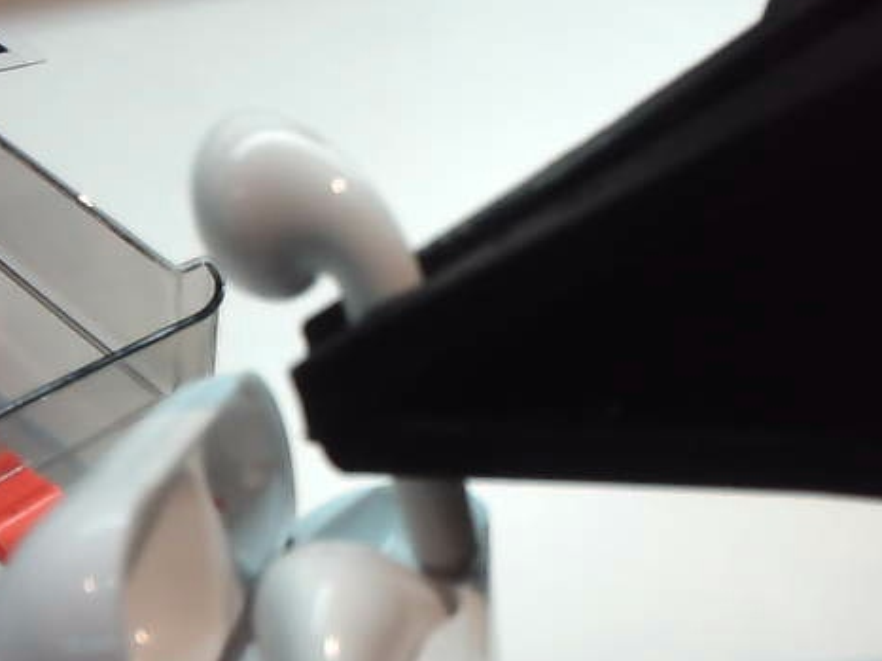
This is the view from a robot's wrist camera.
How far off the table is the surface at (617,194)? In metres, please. It's 0.198 m up.
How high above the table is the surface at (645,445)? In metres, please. It's 0.182 m up.
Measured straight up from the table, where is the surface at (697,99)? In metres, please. It's 0.202 m up.
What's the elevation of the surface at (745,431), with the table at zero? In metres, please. Its height is 0.186 m.
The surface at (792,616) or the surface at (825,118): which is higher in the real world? It's the surface at (825,118).
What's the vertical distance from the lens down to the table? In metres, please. It's 0.228 m up.
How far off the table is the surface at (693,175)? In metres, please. Its height is 0.202 m.
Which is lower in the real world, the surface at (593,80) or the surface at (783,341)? The surface at (593,80) is lower.
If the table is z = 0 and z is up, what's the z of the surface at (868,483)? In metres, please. Its height is 0.186 m.
